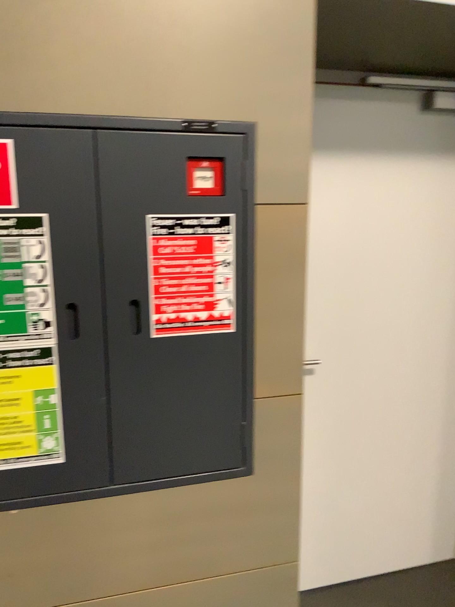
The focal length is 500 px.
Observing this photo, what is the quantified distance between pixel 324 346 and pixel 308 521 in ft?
2.40

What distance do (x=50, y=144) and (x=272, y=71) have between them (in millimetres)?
539

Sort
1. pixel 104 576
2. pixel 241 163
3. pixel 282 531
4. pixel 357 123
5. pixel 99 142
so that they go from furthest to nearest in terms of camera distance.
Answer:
pixel 357 123 → pixel 282 531 → pixel 104 576 → pixel 241 163 → pixel 99 142

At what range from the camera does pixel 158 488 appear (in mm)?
1310

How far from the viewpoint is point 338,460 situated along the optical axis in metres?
2.04

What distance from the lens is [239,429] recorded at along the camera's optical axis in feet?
4.38

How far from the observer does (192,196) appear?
3.90ft

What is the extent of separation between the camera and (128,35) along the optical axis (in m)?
1.09

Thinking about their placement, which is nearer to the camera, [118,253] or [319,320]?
[118,253]

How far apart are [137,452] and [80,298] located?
1.37 ft

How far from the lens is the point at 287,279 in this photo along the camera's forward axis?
126cm

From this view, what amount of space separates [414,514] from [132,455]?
1.48m

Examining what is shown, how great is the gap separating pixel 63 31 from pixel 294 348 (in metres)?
0.89

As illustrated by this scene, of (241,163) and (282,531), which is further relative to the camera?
(282,531)

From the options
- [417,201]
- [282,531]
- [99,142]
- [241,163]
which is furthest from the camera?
[417,201]

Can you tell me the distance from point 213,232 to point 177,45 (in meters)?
0.42

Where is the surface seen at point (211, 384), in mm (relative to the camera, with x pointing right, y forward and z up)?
(-40, 1289, -223)

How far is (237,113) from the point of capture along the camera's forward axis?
1.17m

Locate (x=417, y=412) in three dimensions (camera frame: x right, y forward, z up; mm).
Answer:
(793, 2098, -482)

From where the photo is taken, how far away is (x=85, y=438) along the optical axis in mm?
1236

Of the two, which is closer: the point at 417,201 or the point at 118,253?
the point at 118,253

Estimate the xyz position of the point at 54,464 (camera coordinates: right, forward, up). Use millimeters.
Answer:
(-418, 1225, -408)

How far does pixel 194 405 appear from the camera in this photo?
4.24ft
